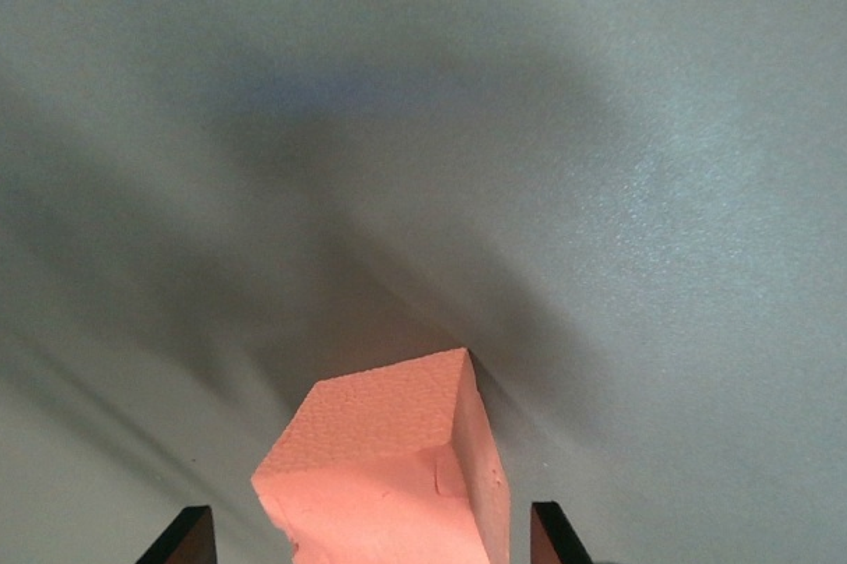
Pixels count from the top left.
**Question:** Find the offset of the orange block at (387, 494) from the fingertip point, expressed in the gripper frame.
**Answer:** right by 0.4 cm, up by 2.0 cm, back by 1.8 cm

